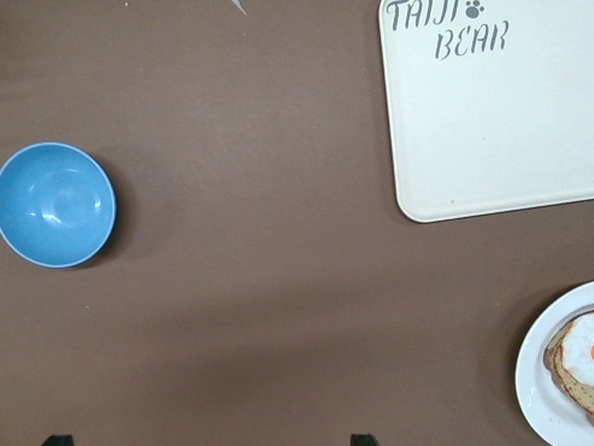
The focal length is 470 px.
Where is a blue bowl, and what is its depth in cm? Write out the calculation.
Pixel: (53, 203)
Opposite edges: (8, 160), (98, 249)
Span in the image = sqrt((98 - 8)^2 + (249 - 160)^2) = 127 px
Physical span ≈ 13.7 cm
Distance = focal length * physical span / span in the image = 470 * 13.7 / 127 = 50.7 cm
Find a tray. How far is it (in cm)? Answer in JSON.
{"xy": [506, 63], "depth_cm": 51.7}
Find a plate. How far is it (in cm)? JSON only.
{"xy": [554, 416], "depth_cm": 55.5}
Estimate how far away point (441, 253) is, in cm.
55.0
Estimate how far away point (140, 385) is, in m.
0.583
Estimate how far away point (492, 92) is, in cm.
52.2
